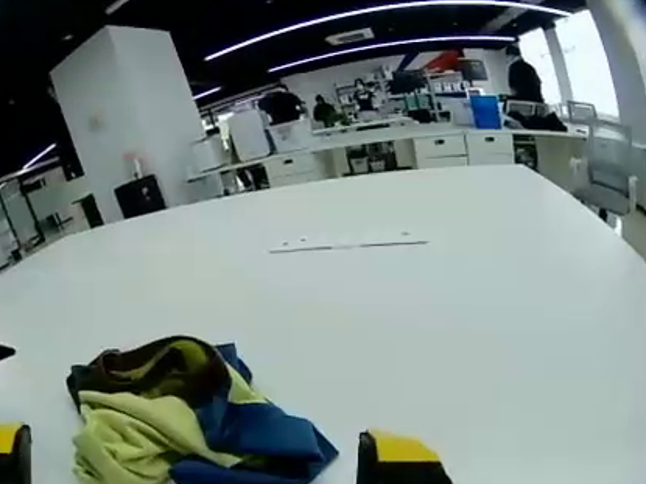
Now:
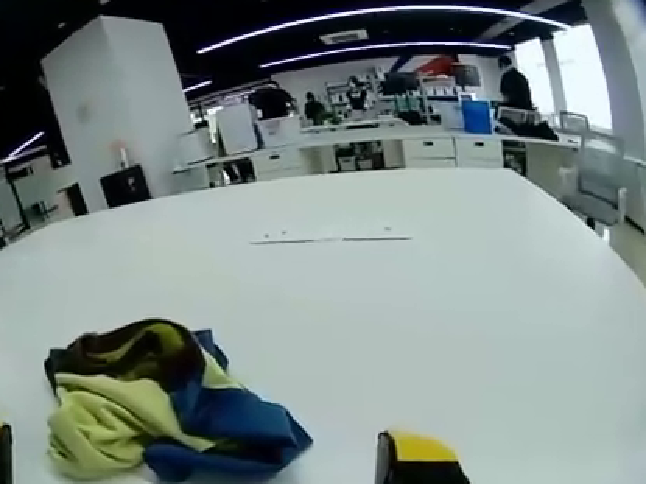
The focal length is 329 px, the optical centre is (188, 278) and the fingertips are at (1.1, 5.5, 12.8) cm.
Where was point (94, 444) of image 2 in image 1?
[120, 462]
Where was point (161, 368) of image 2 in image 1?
[186, 384]
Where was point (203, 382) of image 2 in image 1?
[228, 398]
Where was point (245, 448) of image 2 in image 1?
[271, 464]
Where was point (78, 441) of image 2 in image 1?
[104, 459]
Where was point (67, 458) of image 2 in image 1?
[94, 476]
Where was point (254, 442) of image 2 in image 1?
[280, 457]
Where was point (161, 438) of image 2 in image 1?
[188, 455]
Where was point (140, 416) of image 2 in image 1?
[166, 433]
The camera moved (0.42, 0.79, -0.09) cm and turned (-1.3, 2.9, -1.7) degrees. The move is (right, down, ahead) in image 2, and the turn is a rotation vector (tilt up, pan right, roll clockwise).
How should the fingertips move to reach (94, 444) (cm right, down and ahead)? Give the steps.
Same point in image 1: (120, 462)
Lens distortion: too large to triangulate
Depth ≈ 22.9 cm
Right of the camera ≈ -7.4 cm
Down from the camera ≈ 13.1 cm
Offset = (right, down, depth) - fingertips = (-7.4, 13.1, 22.9) - (1.1, 5.5, 12.8) = (-8.5, 7.6, 10.1) cm
Between the fingers? no
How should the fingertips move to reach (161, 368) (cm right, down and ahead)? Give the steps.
Same point in image 1: (186, 384)
Lens distortion: small
Without the rotation = (186, 384) rotated by (1.3, -2.9, 1.7) degrees = (166, 376)
Shift in y = 376 - 368 = 8 px, too small to triangulate
Depth ≈ 26.6 cm
Right of the camera ≈ -2.3 cm
Down from the camera ≈ 7.5 cm
Offset = (right, down, depth) - fingertips = (-2.3, 7.5, 26.6) - (1.1, 5.5, 12.8) = (-3.4, 2.0, 13.8) cm
Between the fingers? no
